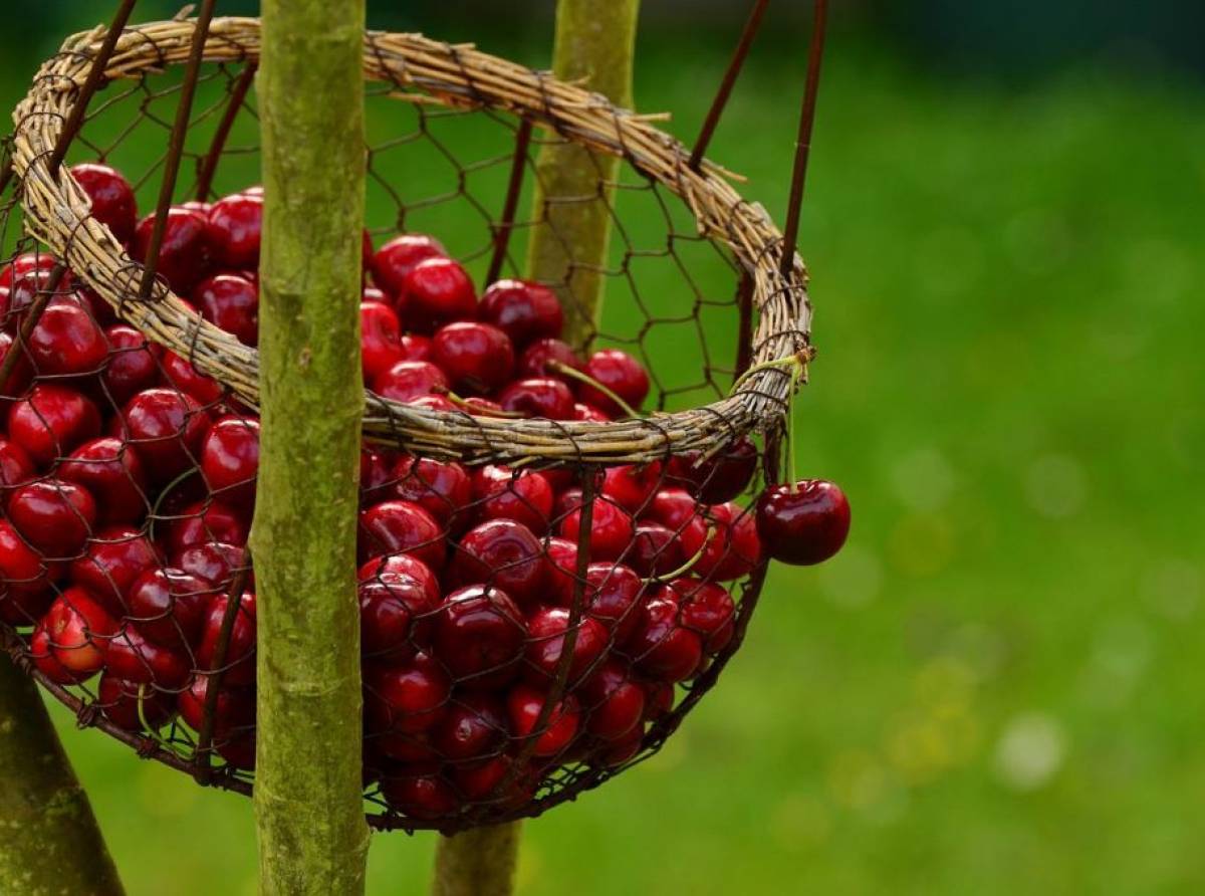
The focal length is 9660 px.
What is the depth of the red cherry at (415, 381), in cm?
266.2
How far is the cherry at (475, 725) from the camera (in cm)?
257.1
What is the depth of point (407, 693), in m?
2.561
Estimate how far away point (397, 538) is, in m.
2.574
